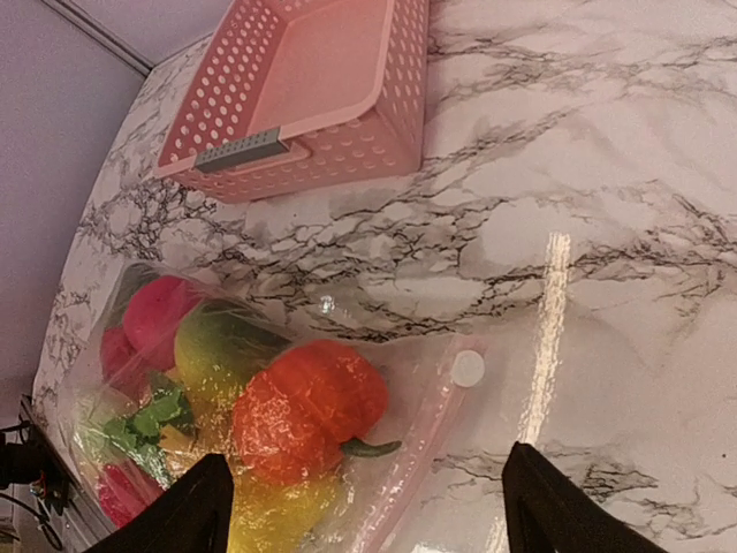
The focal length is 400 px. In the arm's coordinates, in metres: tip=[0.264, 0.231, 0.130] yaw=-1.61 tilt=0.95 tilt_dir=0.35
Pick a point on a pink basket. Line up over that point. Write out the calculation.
Pink basket: at (305, 98)
Where the gripper would land: (471, 445)
Gap right in the image: about -0.119 m
Gap up in the image: about 0.300 m
Image right, in the arm's axes = (cos(yaw), sin(yaw)) = (cos(-1.61), sin(-1.61)) = (-0.039, -0.999)
Image up, in the arm's axes = (-sin(yaw), cos(yaw)) = (0.999, -0.039)
Move = gap right * image right + gap up * image up = -0.119 * (-0.039, -0.999) + 0.300 * (0.999, -0.039) = (0.304, 0.107) m
Target = tip + move = (0.264, 0.231) + (0.304, 0.107) = (0.568, 0.338) m
Length of the move = sqrt(0.304^2 + 0.107^2) = 0.322 m
Already lined up (within 0.02 m)? 0.322 >= 0.02, so no
